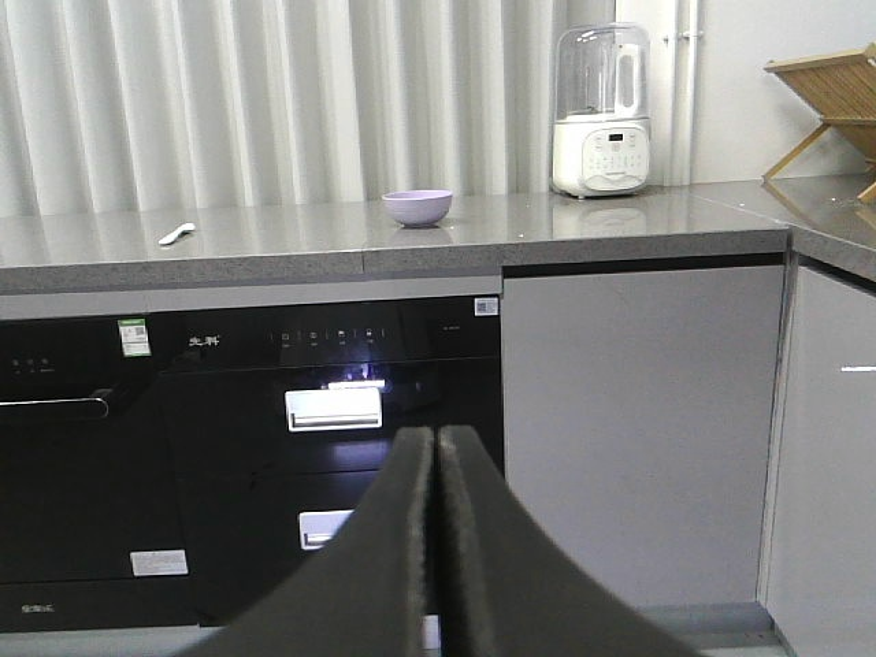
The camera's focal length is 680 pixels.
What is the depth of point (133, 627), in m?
1.294
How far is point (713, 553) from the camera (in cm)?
125.5
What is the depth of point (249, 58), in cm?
161.2
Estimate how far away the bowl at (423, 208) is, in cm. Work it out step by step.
Real size ≈ 11.2 cm
Edge pixels: (386, 208), (448, 208)
Size in pixels = 448 - 386 = 62 px
Distance = focal length · real size / size in pixels = 680 · 11.2 / 62 = 122.8 cm
